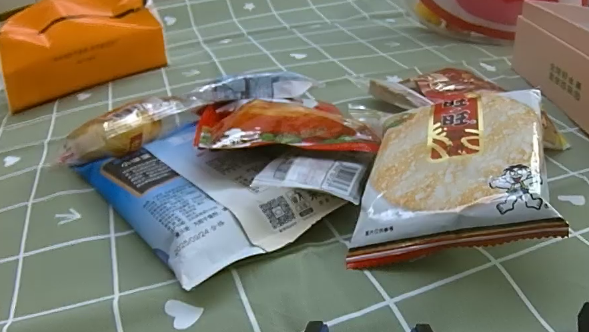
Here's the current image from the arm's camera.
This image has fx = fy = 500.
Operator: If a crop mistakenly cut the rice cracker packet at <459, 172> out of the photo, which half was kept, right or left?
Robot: Left.
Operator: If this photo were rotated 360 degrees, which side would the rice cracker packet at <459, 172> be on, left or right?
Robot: Right.
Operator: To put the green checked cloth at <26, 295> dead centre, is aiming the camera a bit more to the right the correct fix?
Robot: No.
